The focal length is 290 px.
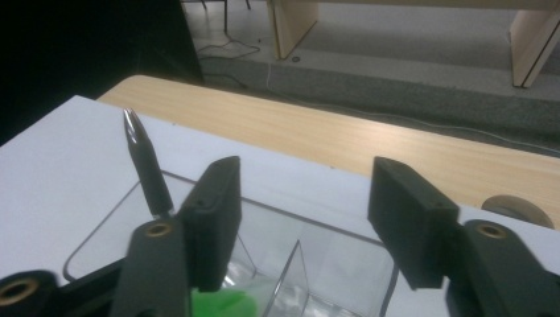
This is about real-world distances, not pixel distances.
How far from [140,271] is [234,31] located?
2232 mm

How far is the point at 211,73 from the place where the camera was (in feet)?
5.63

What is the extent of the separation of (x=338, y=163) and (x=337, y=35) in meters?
1.77

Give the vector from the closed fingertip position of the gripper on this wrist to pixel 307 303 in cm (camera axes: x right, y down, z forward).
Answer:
(1.0, 9.3, 8.5)

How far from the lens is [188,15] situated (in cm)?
236.1

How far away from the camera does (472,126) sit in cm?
121.7

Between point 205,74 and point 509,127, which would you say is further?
point 205,74

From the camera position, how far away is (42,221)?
0.903 ft

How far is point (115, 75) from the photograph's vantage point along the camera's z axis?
4.005 feet

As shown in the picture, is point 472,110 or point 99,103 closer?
point 99,103

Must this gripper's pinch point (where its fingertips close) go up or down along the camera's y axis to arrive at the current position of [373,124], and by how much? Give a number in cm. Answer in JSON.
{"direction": "up", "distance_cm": 4.6}

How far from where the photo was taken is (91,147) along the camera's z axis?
1.116 feet

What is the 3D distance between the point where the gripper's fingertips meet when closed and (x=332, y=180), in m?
0.16

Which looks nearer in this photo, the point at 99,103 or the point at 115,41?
the point at 99,103

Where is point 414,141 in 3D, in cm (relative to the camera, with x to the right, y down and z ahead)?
(14.5, -1.8, 30.9)

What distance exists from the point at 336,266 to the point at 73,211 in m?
0.25

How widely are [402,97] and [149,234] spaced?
149.0 centimetres

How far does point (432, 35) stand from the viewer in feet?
5.67

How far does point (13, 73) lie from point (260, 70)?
1.09m

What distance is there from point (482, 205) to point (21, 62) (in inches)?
48.28

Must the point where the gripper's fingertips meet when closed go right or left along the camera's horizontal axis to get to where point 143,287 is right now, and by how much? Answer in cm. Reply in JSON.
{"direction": "left", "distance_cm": 3.2}

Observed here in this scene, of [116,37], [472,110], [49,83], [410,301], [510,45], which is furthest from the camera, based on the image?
[510,45]

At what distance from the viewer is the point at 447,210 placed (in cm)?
6.7

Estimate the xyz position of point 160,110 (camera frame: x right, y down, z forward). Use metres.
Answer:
(-0.170, -0.069, 0.408)

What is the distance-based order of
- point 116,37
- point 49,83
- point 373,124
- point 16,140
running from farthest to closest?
point 116,37
point 49,83
point 16,140
point 373,124

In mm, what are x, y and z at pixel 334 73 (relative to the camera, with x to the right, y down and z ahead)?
(301, -465, 1567)

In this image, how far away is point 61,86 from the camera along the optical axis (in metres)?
1.02
